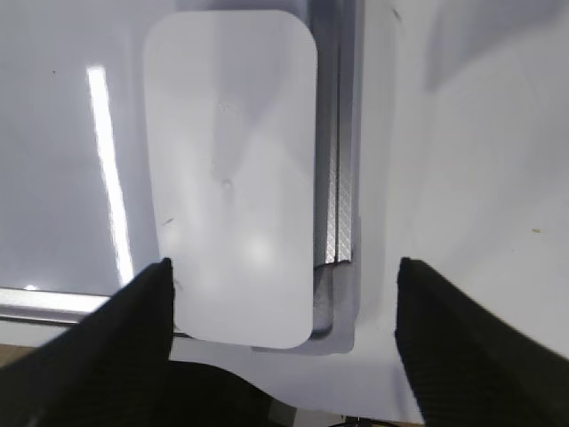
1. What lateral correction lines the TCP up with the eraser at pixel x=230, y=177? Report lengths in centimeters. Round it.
2 cm to the left.
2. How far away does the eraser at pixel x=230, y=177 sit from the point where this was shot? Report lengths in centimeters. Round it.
About 16 cm.
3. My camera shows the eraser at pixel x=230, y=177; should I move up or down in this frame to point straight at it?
Up.
